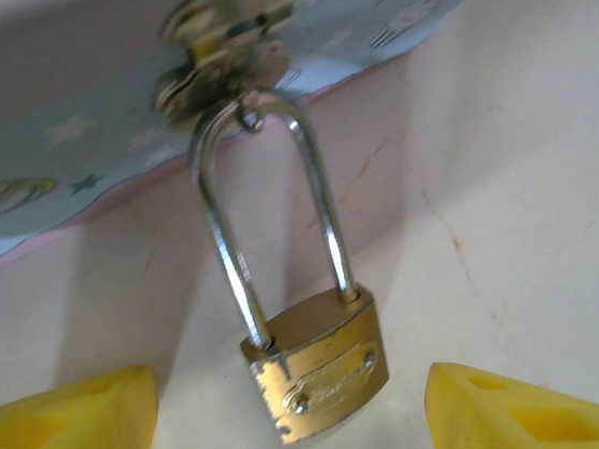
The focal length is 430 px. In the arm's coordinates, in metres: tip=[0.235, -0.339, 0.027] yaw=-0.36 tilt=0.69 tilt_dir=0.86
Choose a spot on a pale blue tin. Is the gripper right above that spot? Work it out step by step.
Pale blue tin: pixel (35, 180)
Going straight down, the gripper lands at: (291, 385)
Gap right in the picture ~ -0.048 m
Gap up in the picture ~ 0.036 m
Picture right, in the arm's axes = (cos(yaw), sin(yaw)) = (cos(-0.36), sin(-0.36)) = (0.936, -0.352)
Picture up, in the arm's axes = (-sin(yaw), cos(yaw)) = (0.352, 0.936)
Move = gap right * picture right + gap up * picture up = -0.048 * (0.936, -0.352) + 0.036 * (0.352, 0.936) = (-0.032, 0.051) m
Target = tip + move = (0.235, -0.339) + (-0.032, 0.051) = (0.203, -0.288) m
Length of the move = sqrt((-0.032)**2 + 0.051**2) = 0.060 m
Lined up (within 0.02 m)? 0.060 >= 0.02, so no
